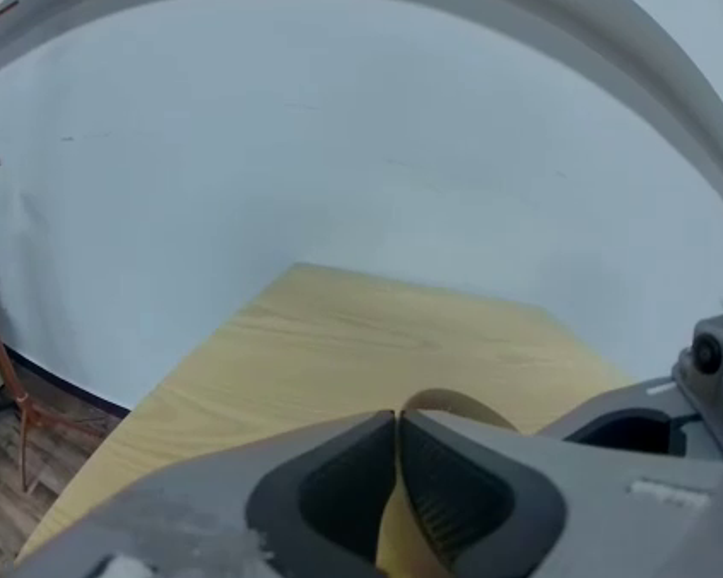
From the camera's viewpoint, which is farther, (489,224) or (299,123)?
(489,224)

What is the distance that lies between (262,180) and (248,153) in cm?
6.1

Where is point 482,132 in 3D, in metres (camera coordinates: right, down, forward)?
(0.236, -0.311, 0.426)

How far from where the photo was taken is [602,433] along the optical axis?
3.47 inches

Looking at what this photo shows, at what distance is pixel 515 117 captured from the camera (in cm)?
40.8

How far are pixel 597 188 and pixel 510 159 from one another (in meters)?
0.265

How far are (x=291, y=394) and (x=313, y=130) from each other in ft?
1.465

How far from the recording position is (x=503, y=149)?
0.436 metres

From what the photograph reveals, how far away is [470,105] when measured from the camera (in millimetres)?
406

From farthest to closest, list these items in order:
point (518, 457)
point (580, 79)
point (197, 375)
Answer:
point (580, 79) → point (197, 375) → point (518, 457)

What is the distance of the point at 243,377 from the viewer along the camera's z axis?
0.734 feet

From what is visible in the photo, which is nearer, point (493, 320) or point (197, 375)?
point (197, 375)

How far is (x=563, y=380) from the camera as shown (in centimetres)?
27.9

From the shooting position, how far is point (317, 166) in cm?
46.2

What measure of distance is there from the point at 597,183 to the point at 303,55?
2.333ft

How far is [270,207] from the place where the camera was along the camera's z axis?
0.493m

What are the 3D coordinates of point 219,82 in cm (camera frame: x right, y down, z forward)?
(-29.0, -40.0, 39.5)

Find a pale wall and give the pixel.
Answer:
(351,125)
